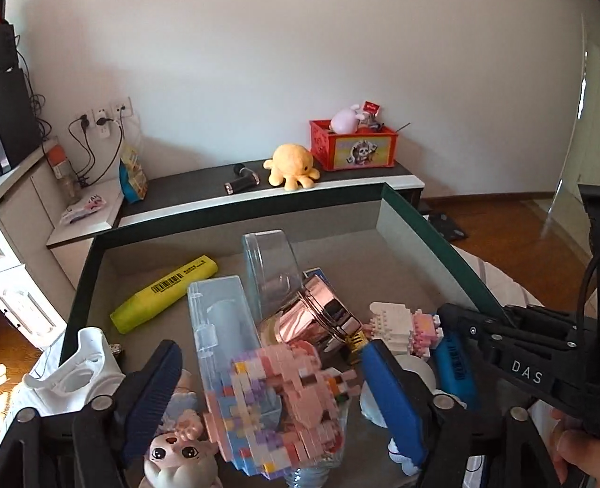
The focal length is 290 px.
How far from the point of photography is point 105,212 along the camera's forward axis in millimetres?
835

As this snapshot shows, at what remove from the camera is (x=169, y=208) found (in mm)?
924

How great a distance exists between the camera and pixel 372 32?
1.003 meters

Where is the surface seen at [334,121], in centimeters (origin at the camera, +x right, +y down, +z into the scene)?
(14.8, -49.9, 110.2)

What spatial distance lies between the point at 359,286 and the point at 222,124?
105.8 cm

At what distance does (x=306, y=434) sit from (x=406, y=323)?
11.5 cm

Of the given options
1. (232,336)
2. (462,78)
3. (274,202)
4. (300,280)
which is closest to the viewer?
(232,336)

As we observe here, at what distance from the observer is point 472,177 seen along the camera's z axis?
1.691 metres

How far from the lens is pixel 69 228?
30.90 inches

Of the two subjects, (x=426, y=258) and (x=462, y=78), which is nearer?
(x=426, y=258)

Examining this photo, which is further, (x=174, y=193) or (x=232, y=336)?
(x=174, y=193)

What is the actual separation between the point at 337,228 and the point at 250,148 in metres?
1.016

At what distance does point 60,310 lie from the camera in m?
0.764

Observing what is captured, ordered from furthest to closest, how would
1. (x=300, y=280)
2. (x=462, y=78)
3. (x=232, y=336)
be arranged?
(x=462, y=78) → (x=300, y=280) → (x=232, y=336)

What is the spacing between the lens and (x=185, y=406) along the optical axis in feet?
0.400

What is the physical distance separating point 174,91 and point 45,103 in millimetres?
573

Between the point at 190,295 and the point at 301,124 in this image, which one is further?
the point at 301,124

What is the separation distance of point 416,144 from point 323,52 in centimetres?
70.3

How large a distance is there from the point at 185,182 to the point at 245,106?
392 millimetres

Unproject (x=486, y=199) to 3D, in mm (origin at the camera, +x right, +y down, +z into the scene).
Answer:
(1425, -359, 1861)

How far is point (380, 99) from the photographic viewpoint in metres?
1.214

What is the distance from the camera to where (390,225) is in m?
0.276

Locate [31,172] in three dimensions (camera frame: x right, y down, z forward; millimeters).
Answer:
(-927, -281, 668)
